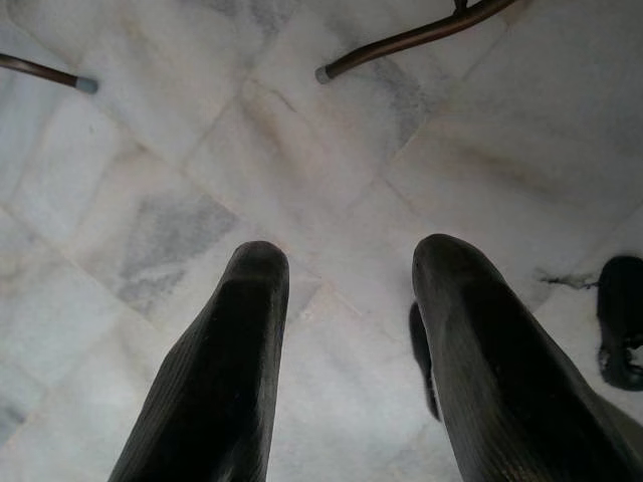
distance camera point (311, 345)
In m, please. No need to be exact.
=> 0.67 m.
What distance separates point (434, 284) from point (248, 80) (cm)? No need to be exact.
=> Close to 68 cm.
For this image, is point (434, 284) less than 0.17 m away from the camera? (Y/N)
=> Y
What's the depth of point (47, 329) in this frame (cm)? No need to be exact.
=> Approximately 75 cm.
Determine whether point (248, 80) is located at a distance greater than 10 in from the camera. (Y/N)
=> Y
